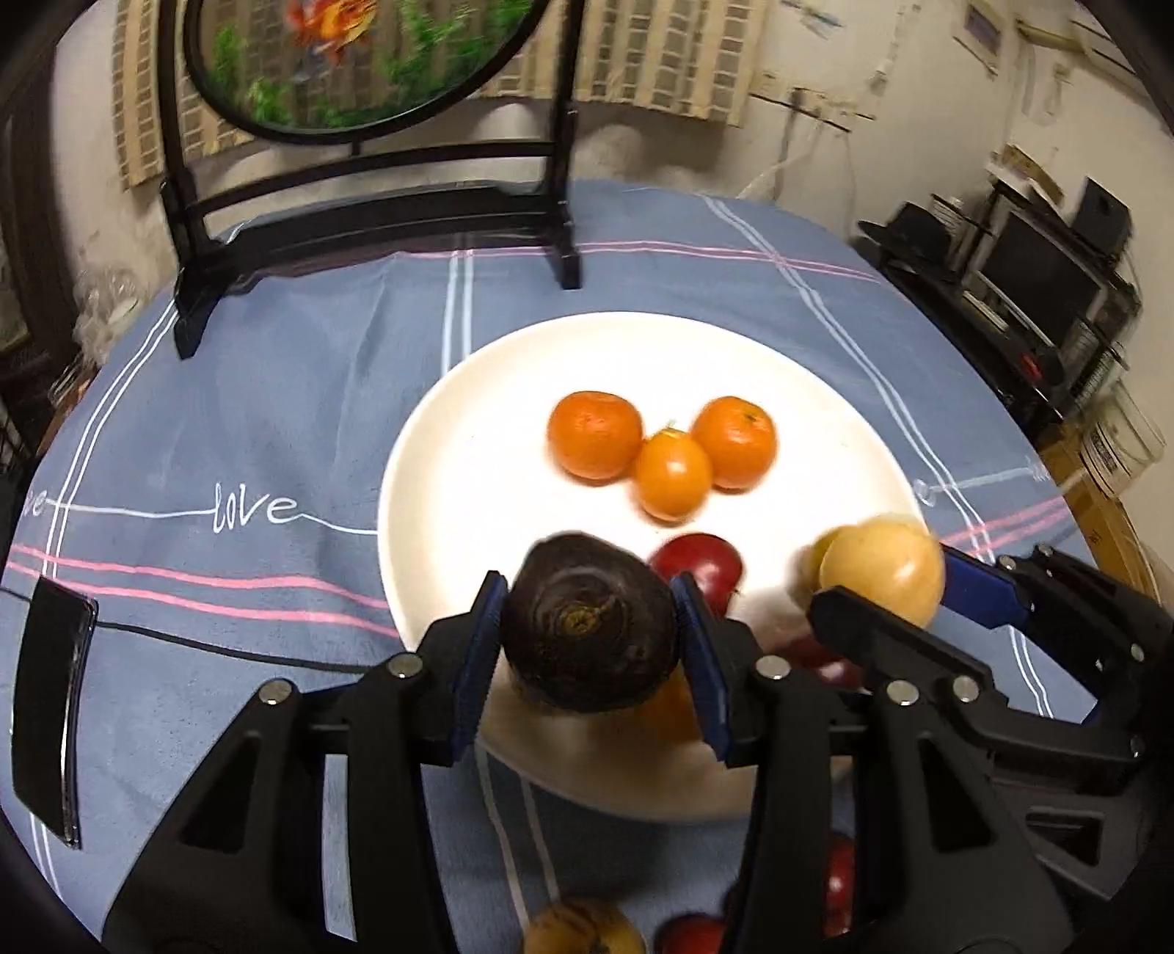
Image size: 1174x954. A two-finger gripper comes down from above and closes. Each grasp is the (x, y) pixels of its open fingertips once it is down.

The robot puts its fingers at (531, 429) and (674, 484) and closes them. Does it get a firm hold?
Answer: No

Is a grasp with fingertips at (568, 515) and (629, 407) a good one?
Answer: Yes

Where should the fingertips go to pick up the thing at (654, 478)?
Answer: [[602, 509], [651, 431]]

